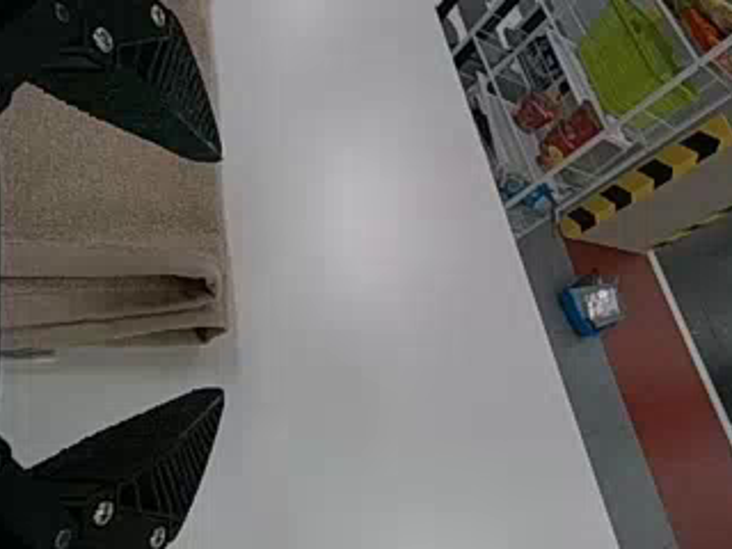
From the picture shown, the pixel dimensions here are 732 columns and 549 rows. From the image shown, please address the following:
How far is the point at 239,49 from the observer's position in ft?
1.50

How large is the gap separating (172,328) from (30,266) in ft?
0.24

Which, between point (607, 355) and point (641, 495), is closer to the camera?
point (641, 495)

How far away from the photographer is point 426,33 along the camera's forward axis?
672 millimetres

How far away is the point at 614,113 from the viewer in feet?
4.65

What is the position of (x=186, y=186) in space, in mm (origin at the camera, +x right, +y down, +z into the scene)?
(-122, -60, 352)

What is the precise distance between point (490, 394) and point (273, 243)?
228 millimetres

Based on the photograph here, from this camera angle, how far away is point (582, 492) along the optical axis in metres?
0.44

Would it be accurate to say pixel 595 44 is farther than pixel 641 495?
No

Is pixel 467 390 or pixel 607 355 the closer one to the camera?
pixel 467 390

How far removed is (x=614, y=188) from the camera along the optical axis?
2.07 metres

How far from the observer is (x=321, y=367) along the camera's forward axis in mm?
358

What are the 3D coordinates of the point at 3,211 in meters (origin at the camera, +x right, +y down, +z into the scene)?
(-0.195, -0.034, 0.287)

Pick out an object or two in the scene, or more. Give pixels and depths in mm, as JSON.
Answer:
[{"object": "towel", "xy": [106, 184], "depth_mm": 327}]

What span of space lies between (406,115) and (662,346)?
8.131 feet

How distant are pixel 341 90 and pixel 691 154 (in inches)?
74.83

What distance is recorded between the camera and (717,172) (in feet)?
6.57

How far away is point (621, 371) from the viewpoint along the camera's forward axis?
215.0 cm
